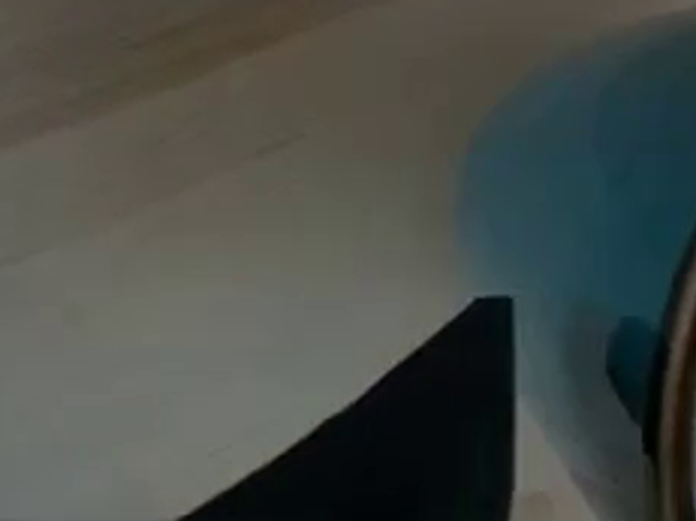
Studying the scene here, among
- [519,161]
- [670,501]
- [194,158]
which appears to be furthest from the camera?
[194,158]

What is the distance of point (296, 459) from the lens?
7.2 cm

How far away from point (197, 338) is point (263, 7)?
0.065 meters

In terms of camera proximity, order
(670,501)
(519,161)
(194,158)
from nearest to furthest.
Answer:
(670,501) → (519,161) → (194,158)

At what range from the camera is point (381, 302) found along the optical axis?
0.204 metres

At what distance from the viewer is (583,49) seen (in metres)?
0.195

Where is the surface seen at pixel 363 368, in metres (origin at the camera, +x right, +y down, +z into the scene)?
(0.004, 0.022, 0.206)

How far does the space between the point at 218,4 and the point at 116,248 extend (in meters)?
0.049

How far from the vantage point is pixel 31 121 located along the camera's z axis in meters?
0.188

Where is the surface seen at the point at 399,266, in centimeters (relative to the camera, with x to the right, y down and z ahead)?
(1.1, 0.1, 20.3)

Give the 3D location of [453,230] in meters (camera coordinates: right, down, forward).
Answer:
(0.022, -0.006, 0.202)

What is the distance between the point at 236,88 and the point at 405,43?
1.32 inches

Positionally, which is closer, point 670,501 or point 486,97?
point 670,501

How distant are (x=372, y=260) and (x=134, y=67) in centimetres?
5.8

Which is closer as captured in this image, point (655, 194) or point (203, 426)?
point (655, 194)

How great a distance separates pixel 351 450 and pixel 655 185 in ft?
0.157

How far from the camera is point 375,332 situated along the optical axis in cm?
20.5

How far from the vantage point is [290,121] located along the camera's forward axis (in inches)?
7.61

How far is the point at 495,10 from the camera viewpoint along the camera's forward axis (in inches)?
7.59

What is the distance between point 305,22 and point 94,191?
0.050 m

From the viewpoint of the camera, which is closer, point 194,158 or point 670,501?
point 670,501

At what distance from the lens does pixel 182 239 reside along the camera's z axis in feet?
0.643

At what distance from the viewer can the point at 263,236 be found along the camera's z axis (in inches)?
7.79
